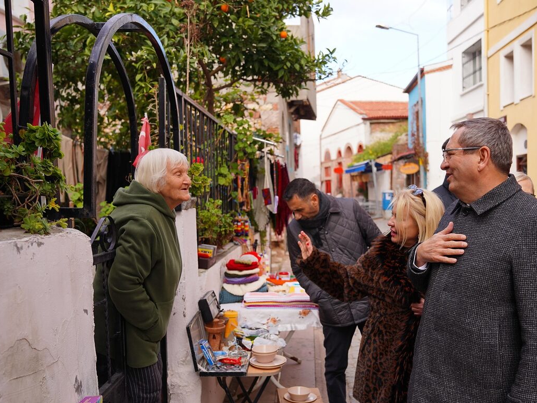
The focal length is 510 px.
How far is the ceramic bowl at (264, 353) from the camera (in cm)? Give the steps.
Edge pixels: (251, 351), (277, 351)
Physical span ≈ 18.8 cm
Apparent span = 277 - 251 = 26 px
Distance = focal length · physical span / apparent span = 510 · 18.8 / 26 = 368.8 cm
